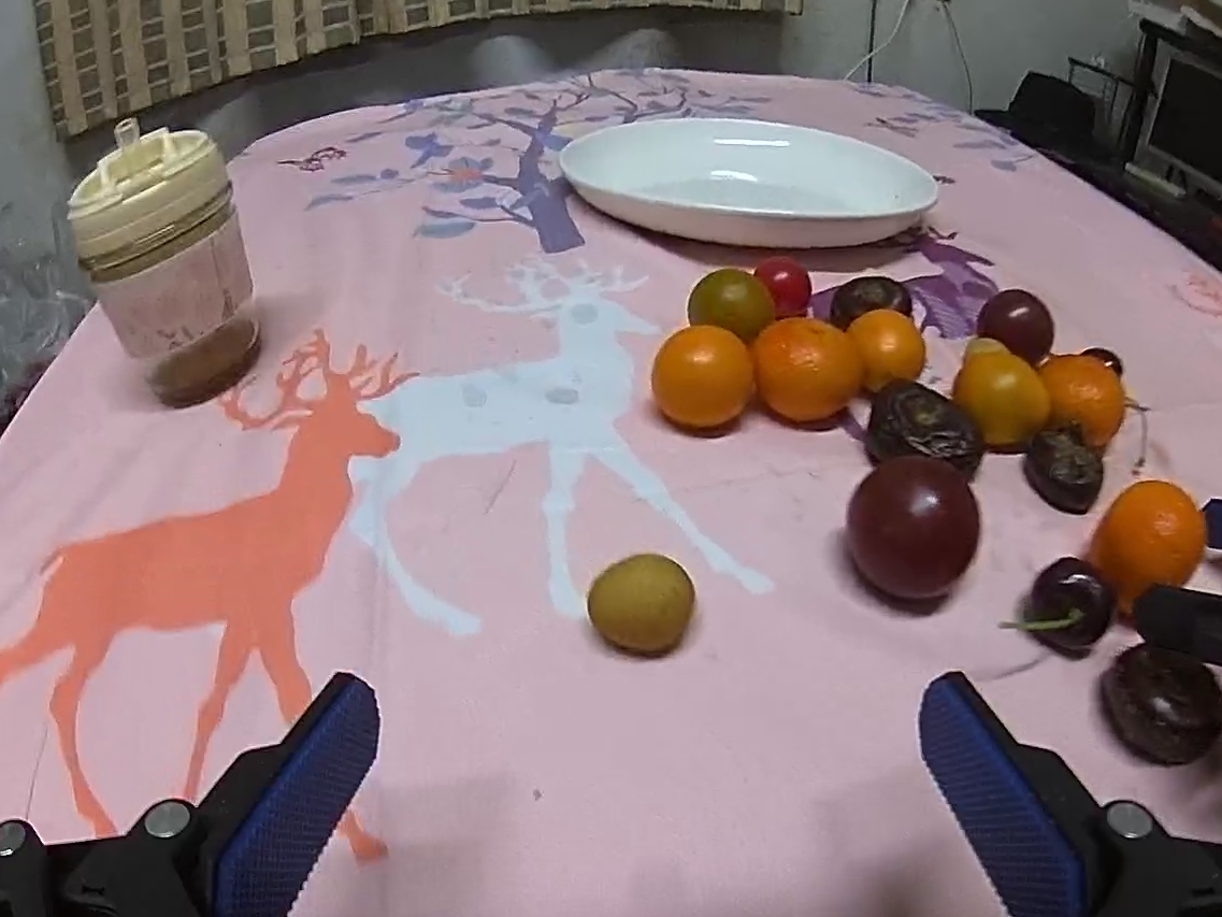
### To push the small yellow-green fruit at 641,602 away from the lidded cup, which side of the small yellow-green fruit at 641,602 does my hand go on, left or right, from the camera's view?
left

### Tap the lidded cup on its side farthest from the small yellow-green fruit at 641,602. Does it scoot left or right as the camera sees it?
right

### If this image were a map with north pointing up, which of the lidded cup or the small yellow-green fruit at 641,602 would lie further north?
the lidded cup

